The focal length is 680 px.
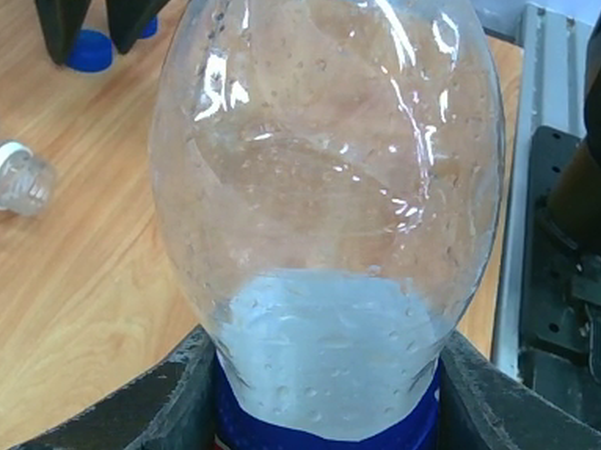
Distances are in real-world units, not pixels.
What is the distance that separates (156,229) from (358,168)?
27.8cm

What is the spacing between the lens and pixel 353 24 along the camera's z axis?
0.294ft

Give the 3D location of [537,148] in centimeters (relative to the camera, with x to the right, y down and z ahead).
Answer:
(16.5, -5.3, 46.5)

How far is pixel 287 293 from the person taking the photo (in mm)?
87

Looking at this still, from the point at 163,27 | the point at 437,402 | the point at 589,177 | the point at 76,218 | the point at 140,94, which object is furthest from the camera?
the point at 163,27

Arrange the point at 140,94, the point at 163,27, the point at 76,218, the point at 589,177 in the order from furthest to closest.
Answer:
the point at 163,27, the point at 140,94, the point at 589,177, the point at 76,218

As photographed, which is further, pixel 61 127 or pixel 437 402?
pixel 61 127

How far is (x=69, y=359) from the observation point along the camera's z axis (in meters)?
0.293

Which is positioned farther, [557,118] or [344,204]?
[557,118]

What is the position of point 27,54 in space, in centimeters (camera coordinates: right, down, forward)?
(-16.7, -10.5, 42.9)

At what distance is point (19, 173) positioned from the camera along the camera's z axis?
0.309m

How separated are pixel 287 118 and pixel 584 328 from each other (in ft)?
1.042

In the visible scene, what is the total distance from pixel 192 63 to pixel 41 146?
31.0 centimetres

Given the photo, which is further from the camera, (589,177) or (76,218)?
(589,177)

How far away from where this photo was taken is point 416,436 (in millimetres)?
100

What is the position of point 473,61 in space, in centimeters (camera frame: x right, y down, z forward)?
(2.4, -2.3, 9.4)

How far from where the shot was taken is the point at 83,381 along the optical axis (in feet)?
0.942

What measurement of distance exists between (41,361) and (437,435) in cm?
22.4

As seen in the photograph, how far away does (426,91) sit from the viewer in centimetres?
9.0

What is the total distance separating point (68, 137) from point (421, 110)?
0.331 meters

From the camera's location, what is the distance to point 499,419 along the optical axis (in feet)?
0.293

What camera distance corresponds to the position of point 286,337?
8.9 cm

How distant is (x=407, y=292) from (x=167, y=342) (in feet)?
0.773
